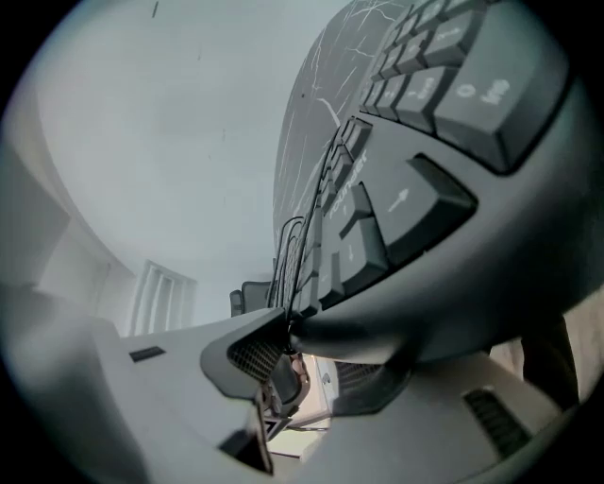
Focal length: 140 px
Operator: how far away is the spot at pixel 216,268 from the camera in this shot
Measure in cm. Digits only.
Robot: 147.2
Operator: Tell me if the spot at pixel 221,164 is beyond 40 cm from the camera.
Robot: yes
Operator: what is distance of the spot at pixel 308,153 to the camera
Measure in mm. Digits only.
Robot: 247
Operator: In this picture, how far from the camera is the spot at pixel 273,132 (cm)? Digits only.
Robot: 59.5
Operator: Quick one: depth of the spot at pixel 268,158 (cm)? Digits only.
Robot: 69.6
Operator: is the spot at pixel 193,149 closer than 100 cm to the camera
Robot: yes
